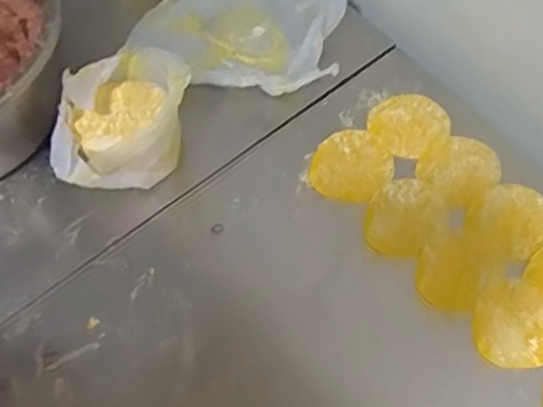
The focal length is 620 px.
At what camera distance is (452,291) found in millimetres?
538

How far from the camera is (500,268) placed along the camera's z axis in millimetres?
542

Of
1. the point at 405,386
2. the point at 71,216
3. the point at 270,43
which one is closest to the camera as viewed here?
the point at 405,386

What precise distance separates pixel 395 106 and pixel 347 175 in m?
0.10

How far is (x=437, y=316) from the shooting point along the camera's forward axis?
528 mm

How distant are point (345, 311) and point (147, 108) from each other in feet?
0.86

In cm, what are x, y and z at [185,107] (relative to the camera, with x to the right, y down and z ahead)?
(-8.5, -9.7, 67.3)

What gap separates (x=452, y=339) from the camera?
0.52m

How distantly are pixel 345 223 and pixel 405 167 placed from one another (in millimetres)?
88

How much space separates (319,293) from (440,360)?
0.404 ft

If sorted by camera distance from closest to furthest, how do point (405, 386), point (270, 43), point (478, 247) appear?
1. point (405, 386)
2. point (478, 247)
3. point (270, 43)

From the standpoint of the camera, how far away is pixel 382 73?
675mm

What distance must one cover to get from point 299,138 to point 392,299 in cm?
19.8

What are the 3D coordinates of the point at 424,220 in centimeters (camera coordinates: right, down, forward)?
(14.7, 1.6, 57.8)

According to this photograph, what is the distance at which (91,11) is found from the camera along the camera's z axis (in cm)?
74.5

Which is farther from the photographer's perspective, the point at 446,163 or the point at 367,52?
the point at 367,52

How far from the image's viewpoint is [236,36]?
728 millimetres

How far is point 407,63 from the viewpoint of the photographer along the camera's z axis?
681mm

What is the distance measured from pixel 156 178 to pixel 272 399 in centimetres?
24.6

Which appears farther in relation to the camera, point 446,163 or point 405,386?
point 446,163

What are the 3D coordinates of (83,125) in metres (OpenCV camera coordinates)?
(-0.165, -0.068, 0.598)

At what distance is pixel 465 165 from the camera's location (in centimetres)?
60.1

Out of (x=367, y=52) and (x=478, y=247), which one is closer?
(x=478, y=247)
